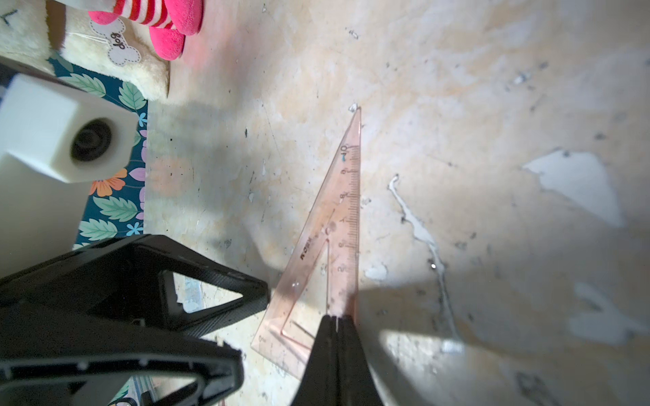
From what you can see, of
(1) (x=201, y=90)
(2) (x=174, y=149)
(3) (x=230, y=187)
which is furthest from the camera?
(2) (x=174, y=149)

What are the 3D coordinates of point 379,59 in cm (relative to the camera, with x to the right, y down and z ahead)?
(2.1, -5.2, 8.6)

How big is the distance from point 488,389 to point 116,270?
15.7 centimetres

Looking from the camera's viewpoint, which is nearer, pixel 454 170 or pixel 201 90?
pixel 454 170

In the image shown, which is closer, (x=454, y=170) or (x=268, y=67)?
(x=454, y=170)

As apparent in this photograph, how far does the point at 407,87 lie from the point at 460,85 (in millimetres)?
17

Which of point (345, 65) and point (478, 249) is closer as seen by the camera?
point (478, 249)

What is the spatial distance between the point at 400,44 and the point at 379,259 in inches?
2.89

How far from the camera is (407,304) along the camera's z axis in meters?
0.077

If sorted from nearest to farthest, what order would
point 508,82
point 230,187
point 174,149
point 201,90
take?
point 508,82
point 230,187
point 201,90
point 174,149

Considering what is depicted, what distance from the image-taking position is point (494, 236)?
0.200ft

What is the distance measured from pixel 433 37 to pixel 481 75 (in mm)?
21

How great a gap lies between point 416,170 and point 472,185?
1.8cm

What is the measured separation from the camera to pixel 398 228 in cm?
8.0

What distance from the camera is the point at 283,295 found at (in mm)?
128

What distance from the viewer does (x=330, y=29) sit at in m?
0.104

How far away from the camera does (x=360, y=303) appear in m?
0.090

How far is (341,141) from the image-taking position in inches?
3.87

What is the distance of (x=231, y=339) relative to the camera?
0.567 ft

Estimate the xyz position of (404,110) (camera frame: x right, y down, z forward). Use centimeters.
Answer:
(2.8, -3.1, 7.9)

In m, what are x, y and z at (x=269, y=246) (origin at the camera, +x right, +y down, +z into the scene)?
(-0.033, 0.024, 0.139)

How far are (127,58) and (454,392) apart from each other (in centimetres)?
47.9

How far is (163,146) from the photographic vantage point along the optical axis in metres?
0.358
